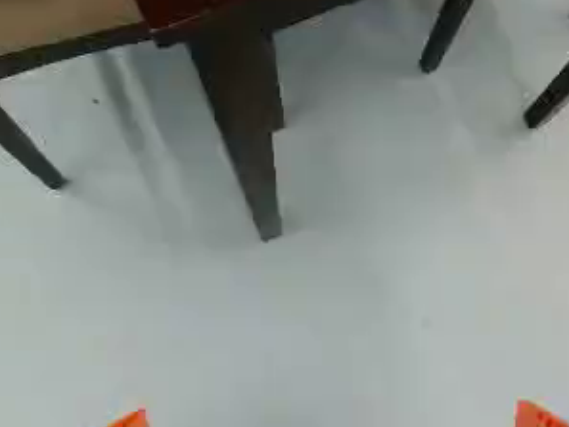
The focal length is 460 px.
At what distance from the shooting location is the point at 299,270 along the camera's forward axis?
0.981m

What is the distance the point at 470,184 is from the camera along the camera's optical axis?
3.370ft

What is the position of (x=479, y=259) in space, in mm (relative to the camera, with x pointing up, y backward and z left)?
(-98, -981, -428)

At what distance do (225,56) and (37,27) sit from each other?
0.397 m

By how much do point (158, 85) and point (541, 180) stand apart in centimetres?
85.7

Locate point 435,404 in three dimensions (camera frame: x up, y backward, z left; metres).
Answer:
(-0.404, -0.897, -0.320)

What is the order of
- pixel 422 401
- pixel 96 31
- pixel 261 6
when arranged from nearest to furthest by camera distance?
pixel 261 6 < pixel 96 31 < pixel 422 401

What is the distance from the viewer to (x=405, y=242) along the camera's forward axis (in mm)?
995

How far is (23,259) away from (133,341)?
272mm

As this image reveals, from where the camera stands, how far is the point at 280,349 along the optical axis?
936 millimetres

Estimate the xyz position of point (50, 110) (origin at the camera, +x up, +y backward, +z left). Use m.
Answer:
(0.197, -1.081, 0.474)

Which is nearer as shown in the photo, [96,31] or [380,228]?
[96,31]

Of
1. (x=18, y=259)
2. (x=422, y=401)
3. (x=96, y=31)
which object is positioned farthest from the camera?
(x=18, y=259)

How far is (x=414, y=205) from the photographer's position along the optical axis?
1017 millimetres

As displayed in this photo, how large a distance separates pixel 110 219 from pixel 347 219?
490 mm

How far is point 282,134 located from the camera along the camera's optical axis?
3.512ft

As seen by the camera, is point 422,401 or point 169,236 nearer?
point 422,401

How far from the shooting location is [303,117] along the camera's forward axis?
107.8 centimetres

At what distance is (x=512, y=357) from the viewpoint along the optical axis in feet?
3.020

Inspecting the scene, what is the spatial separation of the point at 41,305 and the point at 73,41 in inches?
20.88

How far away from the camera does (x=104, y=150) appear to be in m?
1.055

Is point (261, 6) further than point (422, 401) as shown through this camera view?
No

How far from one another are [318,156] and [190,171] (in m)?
0.272
